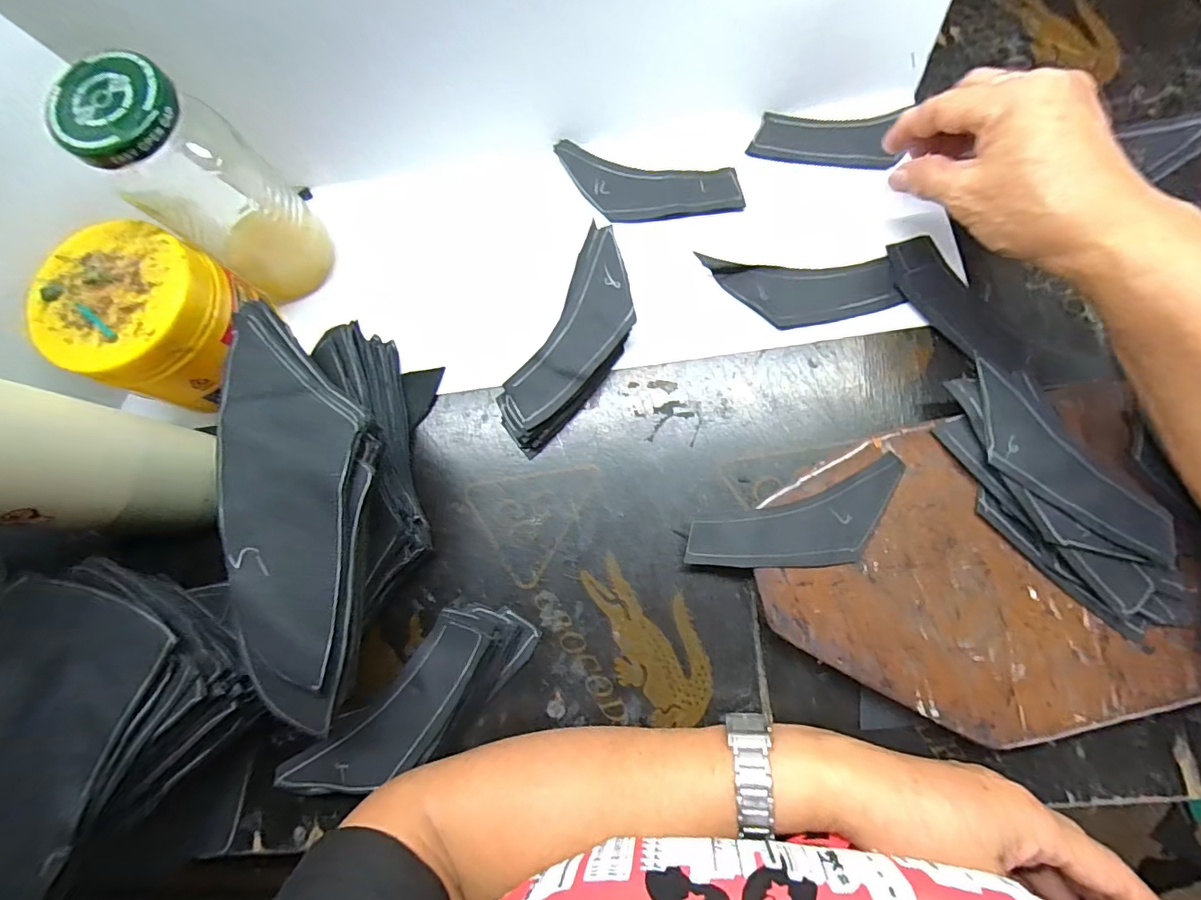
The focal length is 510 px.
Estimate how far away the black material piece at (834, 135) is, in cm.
35.3
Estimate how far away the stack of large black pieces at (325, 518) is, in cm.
29.0
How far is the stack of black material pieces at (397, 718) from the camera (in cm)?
30.2
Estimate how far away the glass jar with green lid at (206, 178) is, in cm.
29.6
